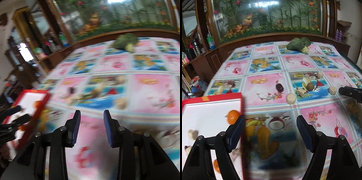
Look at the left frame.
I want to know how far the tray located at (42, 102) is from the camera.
26.3 cm.

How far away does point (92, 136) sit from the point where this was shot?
Close to 14.4 cm.

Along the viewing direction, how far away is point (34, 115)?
Approximately 22.6 cm.

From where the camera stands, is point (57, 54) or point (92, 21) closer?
The nearer one is point (92, 21).

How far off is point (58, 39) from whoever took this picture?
Close to 129.0 cm.

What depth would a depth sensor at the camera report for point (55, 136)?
Roughly 6.3 cm from the viewpoint.

